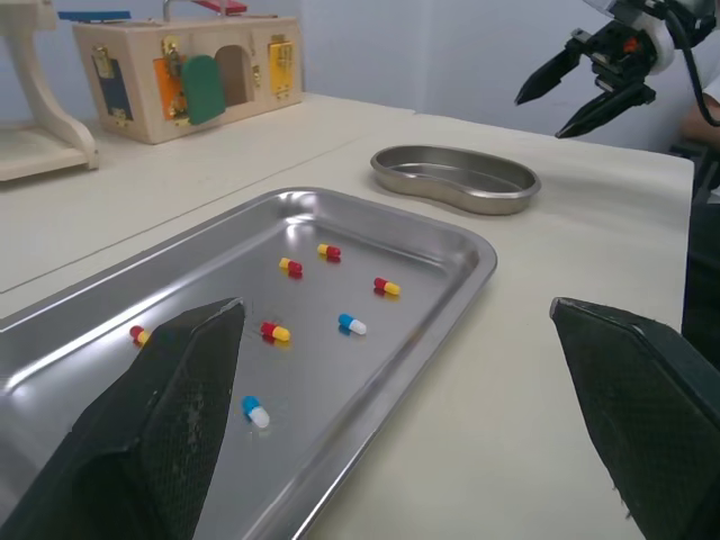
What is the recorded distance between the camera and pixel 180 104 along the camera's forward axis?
595 millimetres

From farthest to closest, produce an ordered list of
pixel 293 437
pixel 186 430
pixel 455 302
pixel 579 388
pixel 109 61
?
pixel 109 61 > pixel 455 302 > pixel 293 437 > pixel 579 388 > pixel 186 430

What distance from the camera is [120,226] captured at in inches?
15.46

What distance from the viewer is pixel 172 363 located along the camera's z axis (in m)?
0.066

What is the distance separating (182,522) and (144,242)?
1.135 feet

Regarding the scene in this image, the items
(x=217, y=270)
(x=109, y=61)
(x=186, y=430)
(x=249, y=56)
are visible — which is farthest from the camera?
(x=249, y=56)

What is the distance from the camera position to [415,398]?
0.767 feet

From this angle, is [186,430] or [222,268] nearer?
[186,430]

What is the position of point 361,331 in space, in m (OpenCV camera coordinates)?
(-0.001, 0.040, 0.279)

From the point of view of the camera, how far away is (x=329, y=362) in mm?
258

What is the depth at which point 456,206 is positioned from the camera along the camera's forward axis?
43.1 cm

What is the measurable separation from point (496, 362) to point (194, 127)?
0.544 metres

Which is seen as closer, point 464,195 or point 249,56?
point 464,195

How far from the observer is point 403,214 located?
36.9cm

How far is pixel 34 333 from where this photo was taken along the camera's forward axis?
0.818ft

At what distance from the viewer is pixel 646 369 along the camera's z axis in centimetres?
7.0

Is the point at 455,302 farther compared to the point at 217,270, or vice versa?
the point at 217,270

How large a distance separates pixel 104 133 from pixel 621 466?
73.3cm

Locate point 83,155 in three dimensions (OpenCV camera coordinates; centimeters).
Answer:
(-31.0, -12.4, 49.0)

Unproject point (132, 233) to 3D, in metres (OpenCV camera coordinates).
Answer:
(-0.200, -0.030, 0.383)

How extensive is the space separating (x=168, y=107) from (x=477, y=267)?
0.487m

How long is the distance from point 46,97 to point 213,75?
20.1 centimetres

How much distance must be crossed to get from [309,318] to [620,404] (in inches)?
9.09
